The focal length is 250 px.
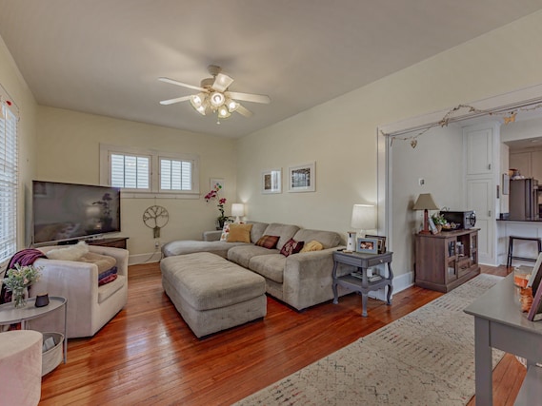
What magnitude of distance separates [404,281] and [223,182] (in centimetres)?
439

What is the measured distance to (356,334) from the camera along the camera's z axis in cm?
237

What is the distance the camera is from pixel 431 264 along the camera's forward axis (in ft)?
11.4

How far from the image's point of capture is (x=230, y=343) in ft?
7.44

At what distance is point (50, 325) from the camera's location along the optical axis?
7.48 ft

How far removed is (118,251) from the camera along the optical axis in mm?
3187

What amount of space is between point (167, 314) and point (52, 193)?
2.43 metres

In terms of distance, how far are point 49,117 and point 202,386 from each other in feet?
16.2

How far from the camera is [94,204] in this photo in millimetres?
4294

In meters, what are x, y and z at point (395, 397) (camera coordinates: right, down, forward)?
(0.81, 1.26, 1.59)

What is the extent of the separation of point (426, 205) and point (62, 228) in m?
5.22

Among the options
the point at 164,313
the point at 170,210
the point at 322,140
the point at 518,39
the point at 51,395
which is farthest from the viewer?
the point at 170,210

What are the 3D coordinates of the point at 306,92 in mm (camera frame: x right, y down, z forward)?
(511, -1578, 3567)

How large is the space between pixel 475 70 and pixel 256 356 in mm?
3289

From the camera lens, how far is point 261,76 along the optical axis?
3121 millimetres

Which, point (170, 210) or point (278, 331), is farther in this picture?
point (170, 210)

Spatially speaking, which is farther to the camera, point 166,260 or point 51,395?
point 166,260

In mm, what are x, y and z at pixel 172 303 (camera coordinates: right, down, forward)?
(-1208, 1252, 3179)

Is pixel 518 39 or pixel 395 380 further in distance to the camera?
pixel 518 39

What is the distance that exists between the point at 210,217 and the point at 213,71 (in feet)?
12.1

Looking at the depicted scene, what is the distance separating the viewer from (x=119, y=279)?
294 cm

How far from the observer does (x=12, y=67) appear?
291cm

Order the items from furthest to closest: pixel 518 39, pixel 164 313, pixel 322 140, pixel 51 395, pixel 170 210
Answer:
pixel 170 210 > pixel 322 140 > pixel 164 313 > pixel 518 39 > pixel 51 395
